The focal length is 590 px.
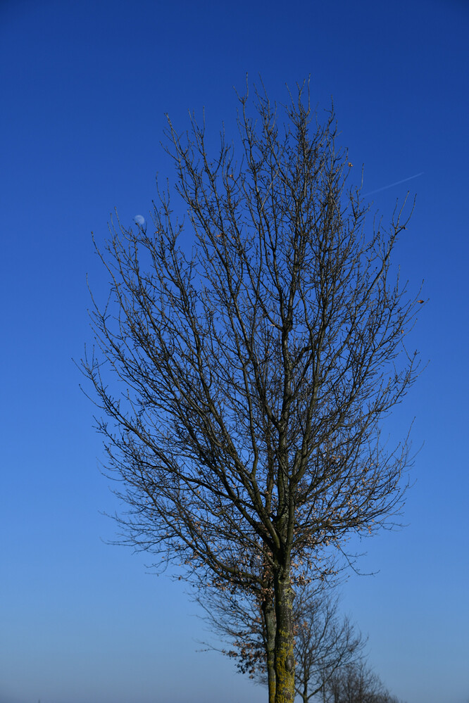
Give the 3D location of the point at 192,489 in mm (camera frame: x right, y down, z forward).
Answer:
(-489, 1609, 6938)

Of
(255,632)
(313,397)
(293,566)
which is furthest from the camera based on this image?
(255,632)

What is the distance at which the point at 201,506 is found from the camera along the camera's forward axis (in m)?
7.10

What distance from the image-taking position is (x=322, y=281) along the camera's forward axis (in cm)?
670

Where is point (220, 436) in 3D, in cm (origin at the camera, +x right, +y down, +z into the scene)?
(-17, 98, 685)

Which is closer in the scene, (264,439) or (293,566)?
(264,439)

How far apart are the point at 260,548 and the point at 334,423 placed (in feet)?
5.41

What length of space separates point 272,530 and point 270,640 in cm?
735

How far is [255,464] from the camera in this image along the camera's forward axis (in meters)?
6.91

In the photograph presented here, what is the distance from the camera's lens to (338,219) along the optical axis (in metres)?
7.10

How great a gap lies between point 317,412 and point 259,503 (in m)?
1.28

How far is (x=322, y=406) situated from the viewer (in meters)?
7.22

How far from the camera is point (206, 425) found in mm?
6602

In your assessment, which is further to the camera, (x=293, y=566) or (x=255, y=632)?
(x=255, y=632)

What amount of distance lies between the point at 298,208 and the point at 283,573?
4157 mm

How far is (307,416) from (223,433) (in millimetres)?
948

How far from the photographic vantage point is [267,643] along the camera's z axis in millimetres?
12664

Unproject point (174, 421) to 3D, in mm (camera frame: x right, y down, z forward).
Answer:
(-706, 827, 7059)

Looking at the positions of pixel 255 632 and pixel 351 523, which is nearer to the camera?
pixel 351 523

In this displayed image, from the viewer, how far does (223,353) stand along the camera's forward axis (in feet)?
23.3

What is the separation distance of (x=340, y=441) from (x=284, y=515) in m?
1.10

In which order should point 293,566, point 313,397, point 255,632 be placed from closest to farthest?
1. point 313,397
2. point 293,566
3. point 255,632

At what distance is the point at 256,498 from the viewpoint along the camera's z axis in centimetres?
656
